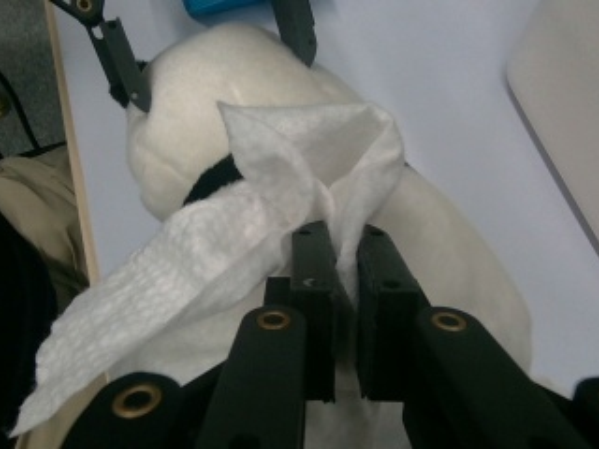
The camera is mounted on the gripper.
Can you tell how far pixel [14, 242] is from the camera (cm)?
about 35.4cm
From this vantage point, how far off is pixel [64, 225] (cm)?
about 38.4cm
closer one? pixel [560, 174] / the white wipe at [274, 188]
the white wipe at [274, 188]
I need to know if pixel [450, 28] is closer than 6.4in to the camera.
no
